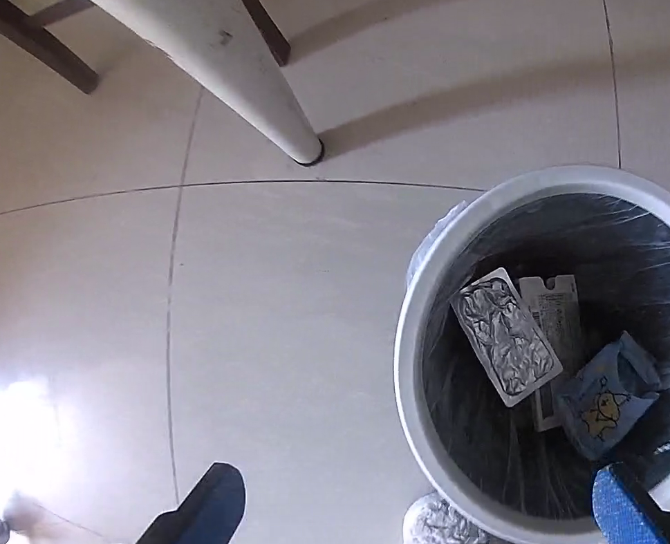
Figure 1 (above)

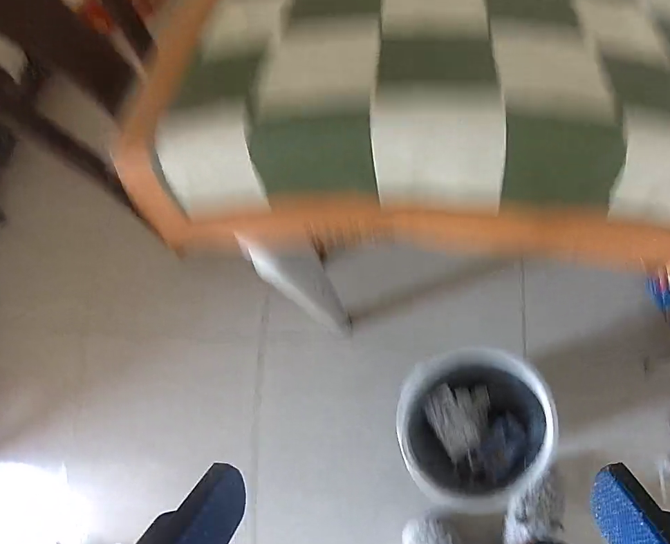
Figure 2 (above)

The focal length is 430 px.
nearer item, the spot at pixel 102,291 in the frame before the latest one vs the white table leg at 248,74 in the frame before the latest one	white table leg at 248,74 in the frame before the latest one
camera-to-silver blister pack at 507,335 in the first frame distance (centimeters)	34.9
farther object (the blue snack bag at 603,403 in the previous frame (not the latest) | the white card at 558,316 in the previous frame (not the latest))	white card
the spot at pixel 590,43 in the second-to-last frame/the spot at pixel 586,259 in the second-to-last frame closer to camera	spot at pixel 586,259 in the second-to-last frame
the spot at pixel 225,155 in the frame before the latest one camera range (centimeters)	57.7
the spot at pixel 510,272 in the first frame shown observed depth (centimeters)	37.6
